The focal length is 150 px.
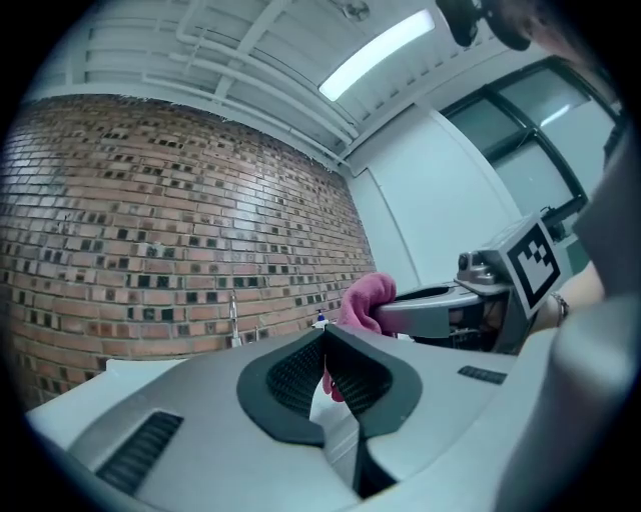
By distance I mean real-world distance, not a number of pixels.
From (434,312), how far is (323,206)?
1.313 metres

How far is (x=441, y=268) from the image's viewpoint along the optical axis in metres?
1.114

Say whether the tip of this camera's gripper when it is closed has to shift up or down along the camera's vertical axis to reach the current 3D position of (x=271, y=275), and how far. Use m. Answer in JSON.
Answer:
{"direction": "down", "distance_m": 0.057}

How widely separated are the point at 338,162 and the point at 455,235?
5.936ft

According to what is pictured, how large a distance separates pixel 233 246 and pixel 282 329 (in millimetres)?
468

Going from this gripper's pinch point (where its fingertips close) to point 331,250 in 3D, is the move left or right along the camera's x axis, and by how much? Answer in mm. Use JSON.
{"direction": "right", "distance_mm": 56}

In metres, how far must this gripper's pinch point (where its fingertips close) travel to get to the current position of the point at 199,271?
0.658

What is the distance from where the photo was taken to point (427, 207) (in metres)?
1.234

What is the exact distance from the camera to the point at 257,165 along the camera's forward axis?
961mm

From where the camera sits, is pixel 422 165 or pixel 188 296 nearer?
pixel 188 296

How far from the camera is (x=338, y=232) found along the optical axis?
1.328 metres

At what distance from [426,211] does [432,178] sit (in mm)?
356

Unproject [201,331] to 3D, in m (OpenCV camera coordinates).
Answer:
(-0.460, 0.296, 0.445)

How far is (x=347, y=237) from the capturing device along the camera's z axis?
1.398 metres

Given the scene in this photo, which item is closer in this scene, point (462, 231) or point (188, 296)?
point (188, 296)

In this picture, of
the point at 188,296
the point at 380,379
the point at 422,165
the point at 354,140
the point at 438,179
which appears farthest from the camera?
the point at 354,140

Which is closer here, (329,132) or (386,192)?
(386,192)

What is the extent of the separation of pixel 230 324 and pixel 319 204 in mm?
1124

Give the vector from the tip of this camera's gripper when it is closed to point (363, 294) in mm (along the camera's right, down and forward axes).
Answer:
(30, -16, 25)

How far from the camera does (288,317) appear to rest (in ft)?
2.373

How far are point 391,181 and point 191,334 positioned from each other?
6.578ft

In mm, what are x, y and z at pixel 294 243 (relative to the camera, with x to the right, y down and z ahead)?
(-175, -67, 938)

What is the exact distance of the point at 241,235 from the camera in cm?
71.0

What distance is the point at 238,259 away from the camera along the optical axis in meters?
0.658

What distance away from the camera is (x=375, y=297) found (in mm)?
140

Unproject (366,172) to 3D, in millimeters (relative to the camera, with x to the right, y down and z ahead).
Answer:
(557, -1054, 1761)

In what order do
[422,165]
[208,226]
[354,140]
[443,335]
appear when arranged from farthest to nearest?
[354,140], [422,165], [208,226], [443,335]
